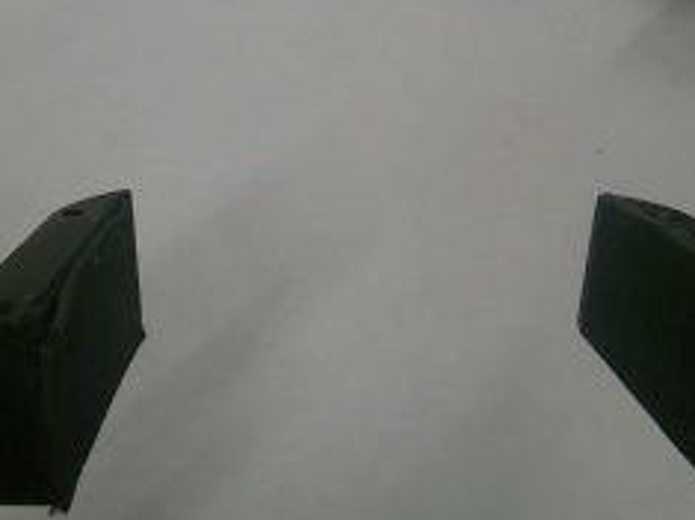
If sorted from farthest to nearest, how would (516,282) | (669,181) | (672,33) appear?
1. (672,33)
2. (669,181)
3. (516,282)

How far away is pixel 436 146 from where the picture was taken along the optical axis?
21.1 centimetres

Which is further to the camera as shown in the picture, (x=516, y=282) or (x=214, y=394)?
(x=516, y=282)

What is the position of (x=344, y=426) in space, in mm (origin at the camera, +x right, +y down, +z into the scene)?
(-1, 42, 164)

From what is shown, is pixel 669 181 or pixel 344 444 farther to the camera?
pixel 669 181

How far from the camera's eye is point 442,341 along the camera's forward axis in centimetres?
18.3

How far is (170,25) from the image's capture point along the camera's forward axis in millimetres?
192

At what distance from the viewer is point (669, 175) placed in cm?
24.4

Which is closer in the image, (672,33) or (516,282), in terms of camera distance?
(516,282)

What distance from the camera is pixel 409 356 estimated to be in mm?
178

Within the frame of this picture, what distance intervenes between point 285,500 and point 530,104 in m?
0.160

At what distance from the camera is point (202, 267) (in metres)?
0.166

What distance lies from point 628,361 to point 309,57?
0.144 metres

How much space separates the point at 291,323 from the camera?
16.9 cm

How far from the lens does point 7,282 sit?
0.069m

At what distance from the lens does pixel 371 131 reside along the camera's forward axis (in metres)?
0.203

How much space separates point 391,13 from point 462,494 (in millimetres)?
161

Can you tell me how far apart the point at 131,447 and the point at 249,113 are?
0.329ft

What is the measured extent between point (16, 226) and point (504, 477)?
141 mm

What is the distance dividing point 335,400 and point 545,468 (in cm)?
6.1

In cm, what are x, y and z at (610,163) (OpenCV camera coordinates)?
(9.4, -3.5, 23.6)

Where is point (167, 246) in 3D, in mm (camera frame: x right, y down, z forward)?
(-47, -4, 165)

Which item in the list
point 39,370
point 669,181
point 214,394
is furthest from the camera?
point 669,181
